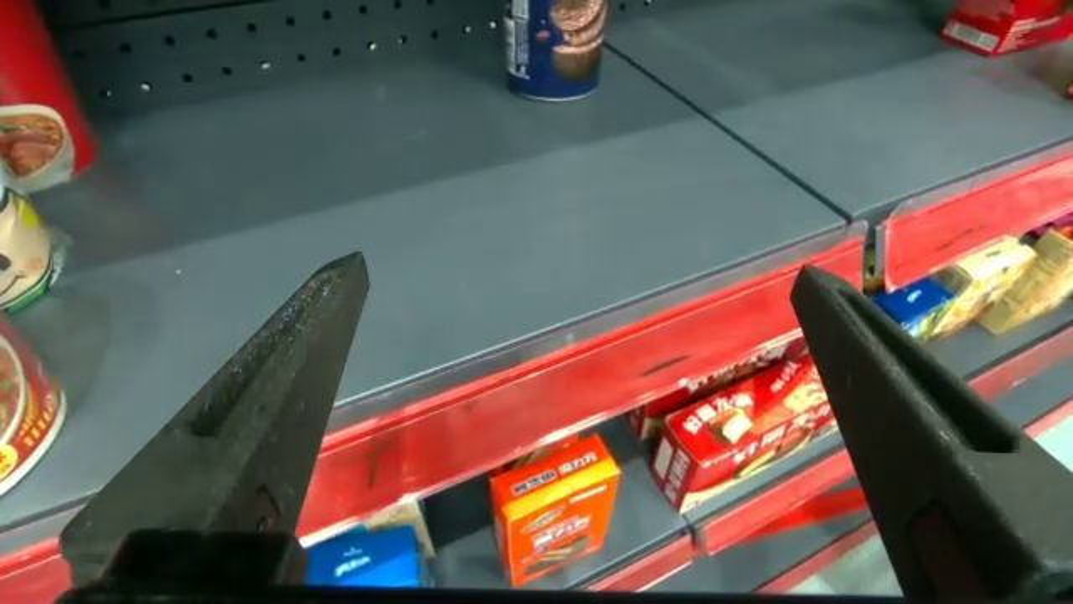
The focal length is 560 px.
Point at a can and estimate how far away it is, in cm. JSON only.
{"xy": [554, 27], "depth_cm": 34.2}
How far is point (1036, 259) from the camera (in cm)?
70.7
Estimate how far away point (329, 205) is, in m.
0.279
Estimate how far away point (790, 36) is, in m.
0.443
